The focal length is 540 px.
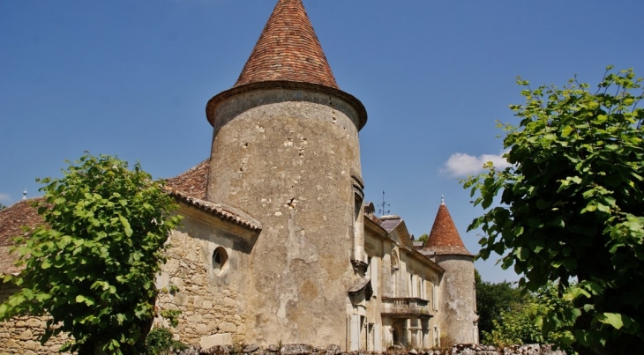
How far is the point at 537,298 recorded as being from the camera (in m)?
18.8

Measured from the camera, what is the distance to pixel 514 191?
224 inches

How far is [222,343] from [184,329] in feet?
4.77

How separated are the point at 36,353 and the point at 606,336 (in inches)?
419

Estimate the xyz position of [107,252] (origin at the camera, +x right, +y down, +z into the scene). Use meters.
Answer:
(-2.91, 1.02, 7.26)

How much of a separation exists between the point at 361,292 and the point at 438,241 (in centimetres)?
2100

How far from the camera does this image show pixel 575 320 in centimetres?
517

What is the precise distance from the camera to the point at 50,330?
7.46 metres

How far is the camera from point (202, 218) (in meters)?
12.5

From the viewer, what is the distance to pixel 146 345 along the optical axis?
9.16m

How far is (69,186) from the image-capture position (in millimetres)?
8227

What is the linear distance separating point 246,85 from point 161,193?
7005mm

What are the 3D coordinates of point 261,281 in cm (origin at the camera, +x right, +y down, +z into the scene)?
(-154, 265, 1365)

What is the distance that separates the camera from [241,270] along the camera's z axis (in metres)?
13.7

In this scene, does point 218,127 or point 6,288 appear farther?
point 218,127

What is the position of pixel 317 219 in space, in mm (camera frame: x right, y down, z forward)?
(-126, 1101, 13922)

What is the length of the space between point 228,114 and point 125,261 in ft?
27.6

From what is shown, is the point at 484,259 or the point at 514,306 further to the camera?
the point at 514,306

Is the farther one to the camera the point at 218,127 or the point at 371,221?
the point at 371,221

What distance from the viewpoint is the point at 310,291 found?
527 inches

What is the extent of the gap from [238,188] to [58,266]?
7413mm

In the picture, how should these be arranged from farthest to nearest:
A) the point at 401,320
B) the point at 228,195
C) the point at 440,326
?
1. the point at 440,326
2. the point at 401,320
3. the point at 228,195

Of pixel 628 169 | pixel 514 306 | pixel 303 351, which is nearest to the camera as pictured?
pixel 628 169
